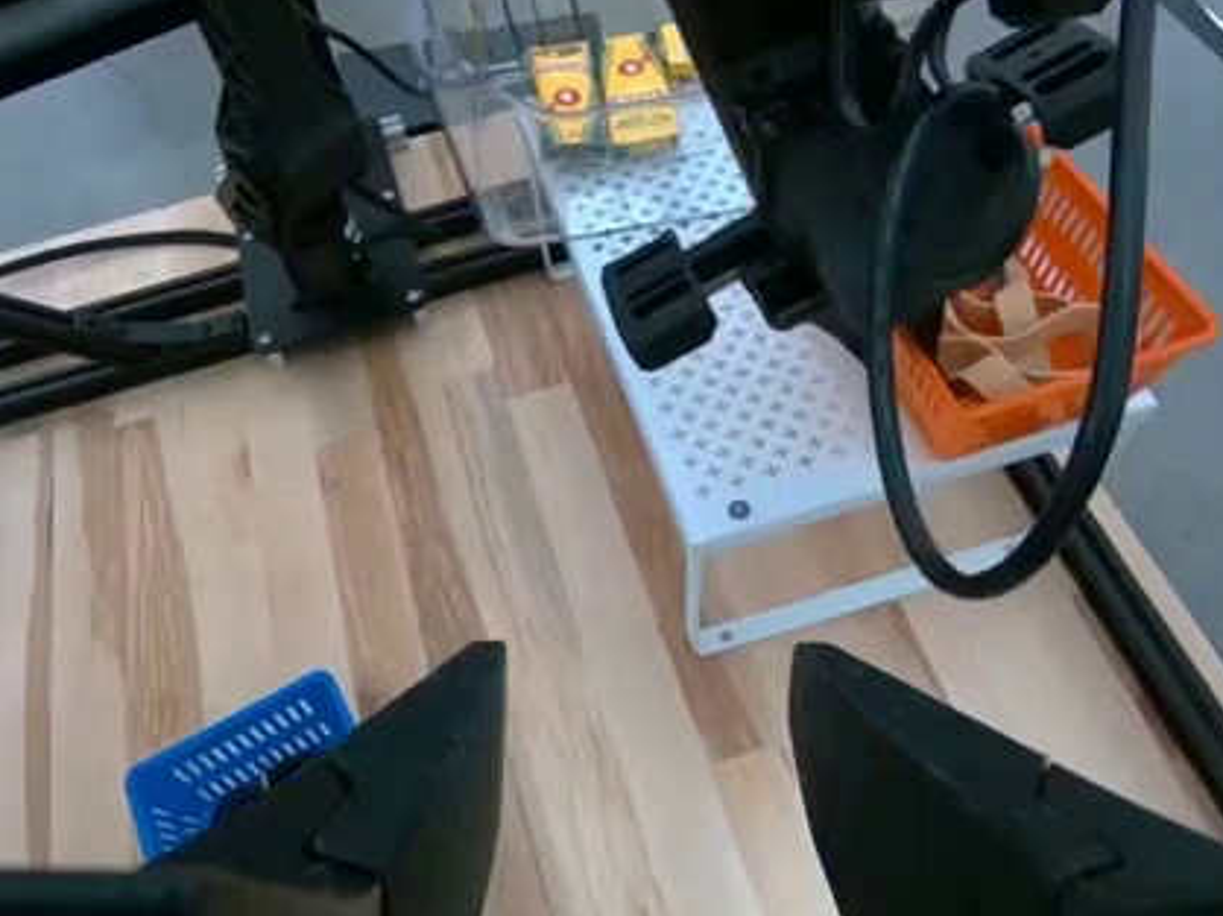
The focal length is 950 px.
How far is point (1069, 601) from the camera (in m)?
0.522
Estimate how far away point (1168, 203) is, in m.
1.829
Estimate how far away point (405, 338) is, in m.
0.673
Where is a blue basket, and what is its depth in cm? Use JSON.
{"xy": [179, 785], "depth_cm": 48.1}
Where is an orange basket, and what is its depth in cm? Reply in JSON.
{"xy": [964, 425], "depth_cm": 38.6}
